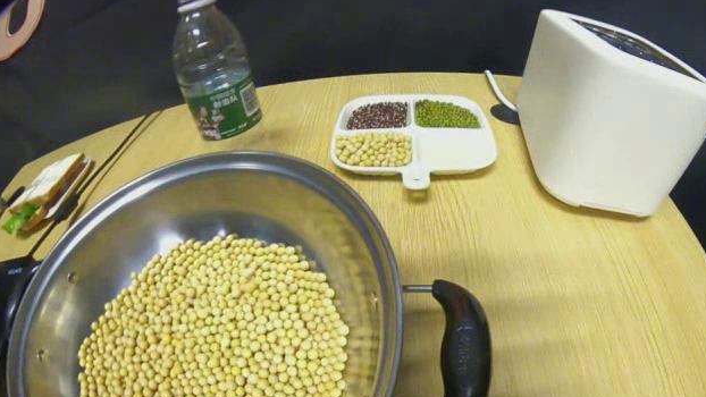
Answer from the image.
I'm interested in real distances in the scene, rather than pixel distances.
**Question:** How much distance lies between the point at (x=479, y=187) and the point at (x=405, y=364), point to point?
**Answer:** 0.174 m

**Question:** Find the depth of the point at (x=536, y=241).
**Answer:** 0.243 m

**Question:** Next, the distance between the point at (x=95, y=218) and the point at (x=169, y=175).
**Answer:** 0.070 m

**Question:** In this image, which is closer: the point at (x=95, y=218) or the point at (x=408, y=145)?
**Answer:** the point at (x=95, y=218)

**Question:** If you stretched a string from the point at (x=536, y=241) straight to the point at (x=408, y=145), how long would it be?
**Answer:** 0.138 m

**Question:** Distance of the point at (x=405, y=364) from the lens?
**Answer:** 0.183 m

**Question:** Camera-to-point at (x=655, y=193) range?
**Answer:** 0.222 m

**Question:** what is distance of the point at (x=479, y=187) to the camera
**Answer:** 0.292 m

